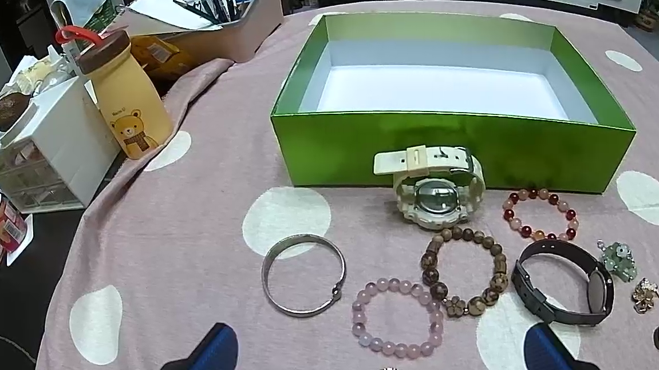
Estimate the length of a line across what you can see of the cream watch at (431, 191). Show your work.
Physical size ≈ 6.0 cm
Edges: (423, 145), (439, 229)
Size in the image = √((439 − 423)² + (229 − 145)²) = 86 px
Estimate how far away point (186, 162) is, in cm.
31.6
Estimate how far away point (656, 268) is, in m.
0.22
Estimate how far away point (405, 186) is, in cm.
25.8
